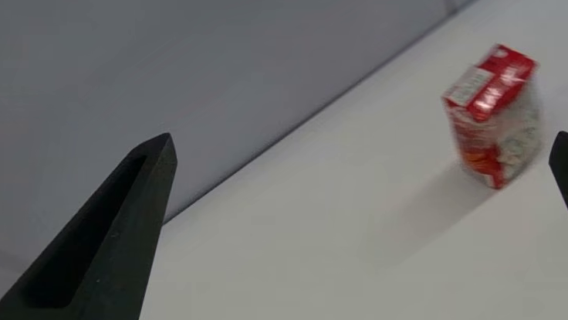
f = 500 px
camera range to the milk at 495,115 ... 27.8 centimetres
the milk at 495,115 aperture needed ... 6.4 centimetres
